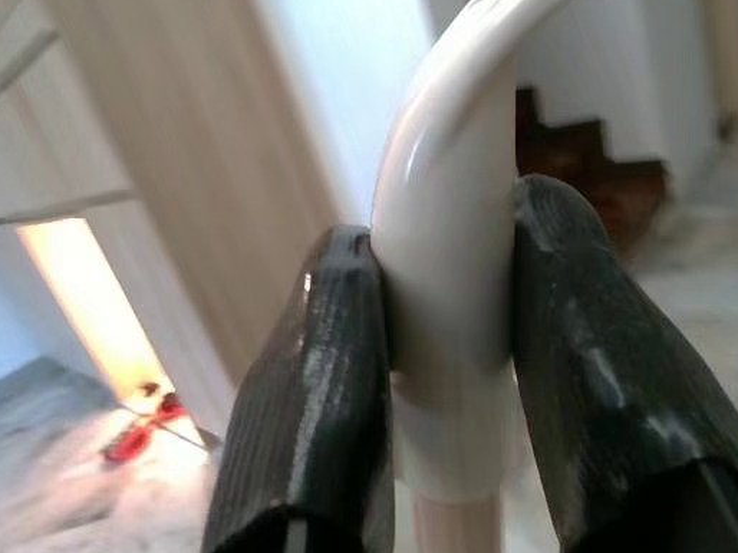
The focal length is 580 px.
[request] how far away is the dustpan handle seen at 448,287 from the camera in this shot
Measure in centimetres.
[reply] Roughly 7.9 cm.
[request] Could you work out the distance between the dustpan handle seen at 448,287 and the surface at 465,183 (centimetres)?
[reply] Roughly 1.5 cm.
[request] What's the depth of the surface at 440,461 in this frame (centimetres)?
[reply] Roughly 9.8 cm.
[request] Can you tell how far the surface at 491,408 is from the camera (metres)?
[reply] Roughly 0.092 m.
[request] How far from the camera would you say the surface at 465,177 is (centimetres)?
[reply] Roughly 7.2 cm.
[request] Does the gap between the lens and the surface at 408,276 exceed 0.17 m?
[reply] Nope.
